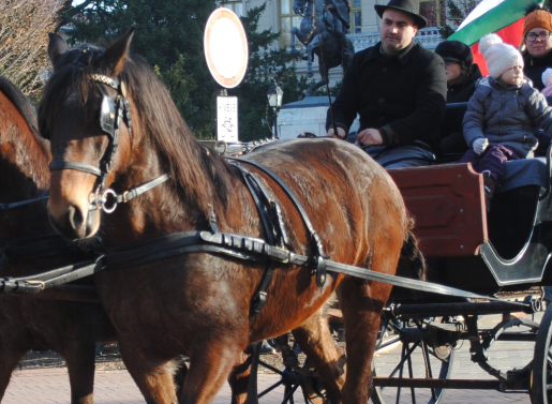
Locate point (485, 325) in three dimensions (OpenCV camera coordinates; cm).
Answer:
(241, 142, 1291)

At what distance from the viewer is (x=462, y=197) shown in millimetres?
6150

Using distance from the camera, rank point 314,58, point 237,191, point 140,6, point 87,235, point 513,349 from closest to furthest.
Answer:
1. point 87,235
2. point 237,191
3. point 513,349
4. point 140,6
5. point 314,58

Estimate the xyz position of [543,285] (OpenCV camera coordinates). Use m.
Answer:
(1.68, 0.53, 7.05)

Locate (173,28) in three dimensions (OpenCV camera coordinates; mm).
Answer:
(-4080, -6884, 44173)

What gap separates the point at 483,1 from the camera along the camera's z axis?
33.3ft

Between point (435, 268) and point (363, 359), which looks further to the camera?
point (435, 268)

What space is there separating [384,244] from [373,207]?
0.21m

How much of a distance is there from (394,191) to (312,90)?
27.1 meters

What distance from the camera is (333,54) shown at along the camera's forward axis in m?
29.3

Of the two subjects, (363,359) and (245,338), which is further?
(363,359)

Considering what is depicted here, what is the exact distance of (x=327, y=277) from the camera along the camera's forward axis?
5308 millimetres

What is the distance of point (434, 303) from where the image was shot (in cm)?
647

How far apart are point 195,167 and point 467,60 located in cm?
409

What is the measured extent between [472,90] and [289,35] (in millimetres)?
52860

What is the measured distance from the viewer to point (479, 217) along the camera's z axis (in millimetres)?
6093

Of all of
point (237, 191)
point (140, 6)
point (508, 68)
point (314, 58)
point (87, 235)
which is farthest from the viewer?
point (314, 58)

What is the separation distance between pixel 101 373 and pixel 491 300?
5.16m

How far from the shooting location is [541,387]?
5870mm

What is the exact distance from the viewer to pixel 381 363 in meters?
10.8

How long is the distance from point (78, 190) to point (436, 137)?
12.0ft

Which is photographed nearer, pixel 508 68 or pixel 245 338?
pixel 245 338

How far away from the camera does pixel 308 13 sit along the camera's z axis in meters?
40.6
